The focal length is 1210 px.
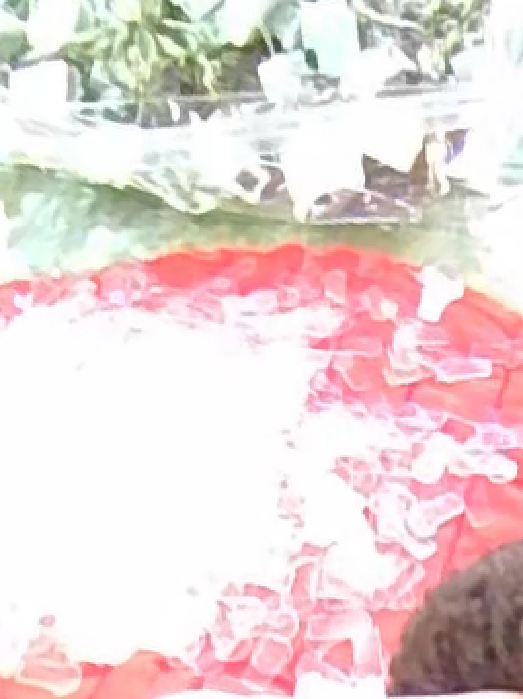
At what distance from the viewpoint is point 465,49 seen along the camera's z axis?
483mm

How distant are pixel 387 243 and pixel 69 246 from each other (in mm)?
124

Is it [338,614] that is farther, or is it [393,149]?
[393,149]

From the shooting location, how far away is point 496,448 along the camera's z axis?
363 millimetres

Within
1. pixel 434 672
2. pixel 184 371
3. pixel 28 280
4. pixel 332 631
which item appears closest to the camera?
pixel 434 672

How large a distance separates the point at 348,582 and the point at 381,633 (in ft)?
0.063

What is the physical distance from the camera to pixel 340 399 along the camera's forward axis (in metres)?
0.389

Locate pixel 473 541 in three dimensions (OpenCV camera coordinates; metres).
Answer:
(0.061, 0.056, 0.344)

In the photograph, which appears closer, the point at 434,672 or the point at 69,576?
the point at 434,672

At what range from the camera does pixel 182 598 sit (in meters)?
0.339

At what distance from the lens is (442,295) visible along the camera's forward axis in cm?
41.6

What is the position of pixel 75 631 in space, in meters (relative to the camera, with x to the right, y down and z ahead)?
(-0.052, 0.078, 0.336)

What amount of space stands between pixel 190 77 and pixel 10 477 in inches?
6.84

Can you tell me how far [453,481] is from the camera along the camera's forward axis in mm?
358

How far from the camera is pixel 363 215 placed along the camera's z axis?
435 mm

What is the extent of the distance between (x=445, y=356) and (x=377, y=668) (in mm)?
117

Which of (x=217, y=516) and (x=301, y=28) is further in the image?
(x=301, y=28)

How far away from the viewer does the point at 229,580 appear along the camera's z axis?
34.2cm

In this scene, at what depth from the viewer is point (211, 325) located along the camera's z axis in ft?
1.387

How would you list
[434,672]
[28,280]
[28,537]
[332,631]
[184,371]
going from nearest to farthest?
1. [434,672]
2. [332,631]
3. [28,537]
4. [184,371]
5. [28,280]

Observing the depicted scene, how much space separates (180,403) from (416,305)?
3.43 inches

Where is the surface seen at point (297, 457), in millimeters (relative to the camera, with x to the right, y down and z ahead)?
(11, 34, 373)

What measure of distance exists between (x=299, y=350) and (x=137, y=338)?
2.31 inches
